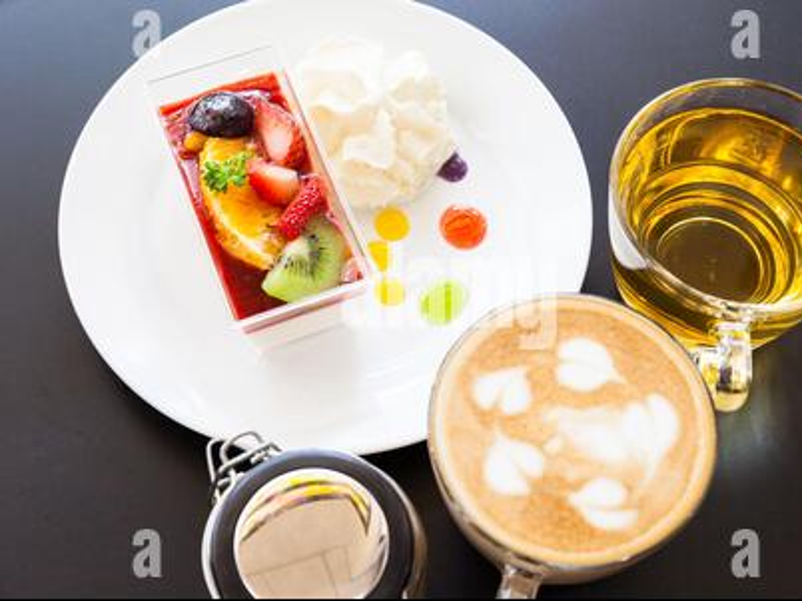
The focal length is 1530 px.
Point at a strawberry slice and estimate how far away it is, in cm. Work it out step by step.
Position in the image: (278, 134)
Edges: (258, 100), (296, 164)
Apparent size = sqrt((296 - 258)**2 + (164 - 100)**2) = 74 px
Real size ~ 2.6 cm
Distance from the camera = focal length * real size / apparent size = 1530 * 2.6 / 74 = 53.8 cm
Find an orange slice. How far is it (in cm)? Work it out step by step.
Position in the image: (240, 210)
Edges: (210, 138), (264, 270)
Apparent size = sqrt((264 - 210)**2 + (270 - 138)**2) = 143 px
Real size ~ 4.9 cm
Distance from the camera = focal length * real size / apparent size = 1530 * 4.9 / 143 = 52.4 cm
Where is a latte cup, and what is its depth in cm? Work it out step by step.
Position in the image: (569, 440)
Edges: (517, 596), (613, 304)
Apparent size = sqrt((613 - 517)**2 + (596 - 304)**2) = 307 px
Real size ~ 9.3 cm
Distance from the camera = focal length * real size / apparent size = 1530 * 9.3 / 307 = 46.3 cm
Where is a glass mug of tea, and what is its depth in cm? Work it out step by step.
Position in the image: (737, 220)
Edges: (717, 404), (761, 84)
Apparent size = sqrt((761 - 717)**2 + (404 - 84)**2) = 323 px
Real size ~ 10.7 cm
Distance from the camera = focal length * real size / apparent size = 1530 * 10.7 / 323 = 50.7 cm
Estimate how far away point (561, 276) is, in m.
0.53
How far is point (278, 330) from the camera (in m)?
0.52
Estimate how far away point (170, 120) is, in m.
0.54
